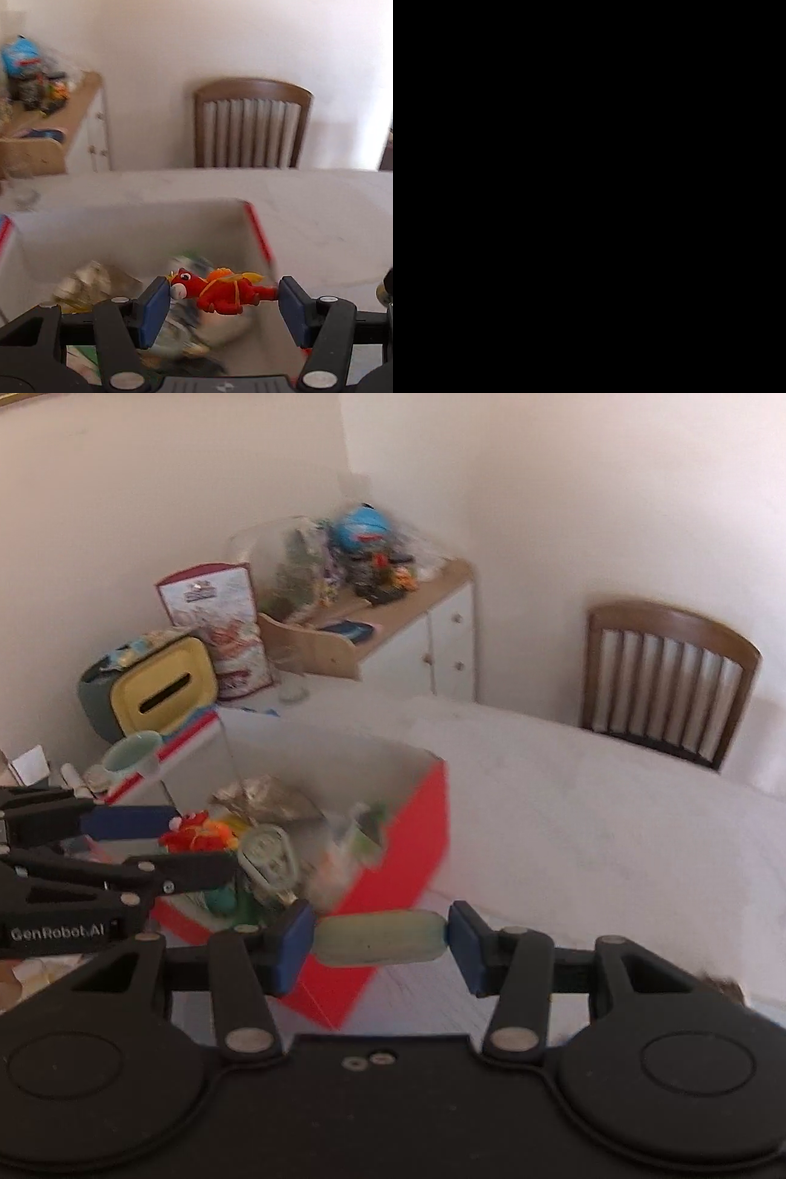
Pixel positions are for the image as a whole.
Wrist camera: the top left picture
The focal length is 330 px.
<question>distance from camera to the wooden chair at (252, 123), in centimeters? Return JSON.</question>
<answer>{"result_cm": 122.2}</answer>
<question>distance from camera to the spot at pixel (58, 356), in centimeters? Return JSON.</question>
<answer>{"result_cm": 6.9}</answer>
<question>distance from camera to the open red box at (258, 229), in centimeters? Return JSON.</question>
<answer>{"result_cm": 32.3}</answer>
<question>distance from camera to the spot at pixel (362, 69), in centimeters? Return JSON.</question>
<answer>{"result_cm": 119.8}</answer>
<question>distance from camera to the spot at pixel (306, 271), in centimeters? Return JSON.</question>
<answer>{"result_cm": 41.7}</answer>
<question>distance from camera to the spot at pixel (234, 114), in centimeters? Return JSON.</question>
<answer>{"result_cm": 119.1}</answer>
